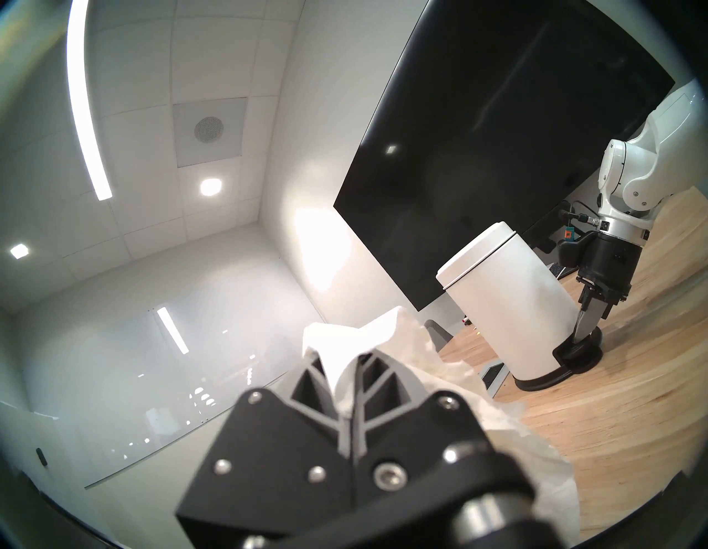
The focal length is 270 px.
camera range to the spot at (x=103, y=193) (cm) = 169.0
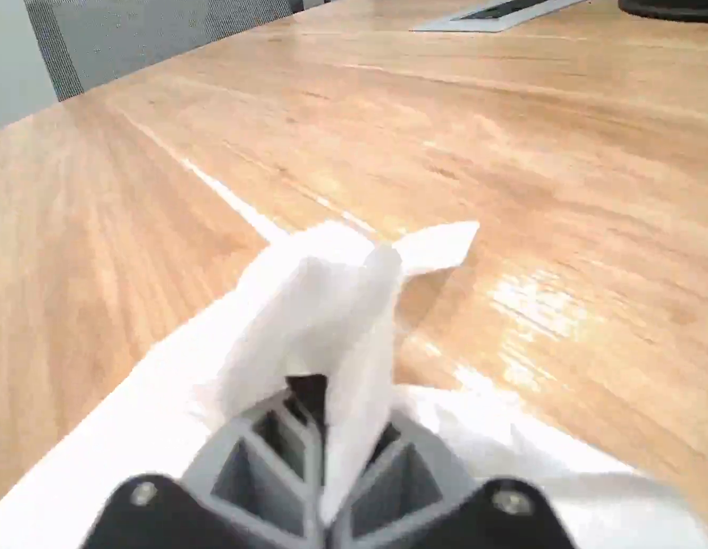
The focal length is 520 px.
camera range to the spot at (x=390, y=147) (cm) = 24.9
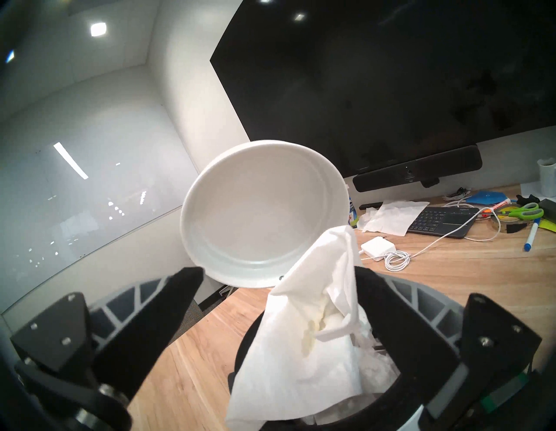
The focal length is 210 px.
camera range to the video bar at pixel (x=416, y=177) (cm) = 69.1
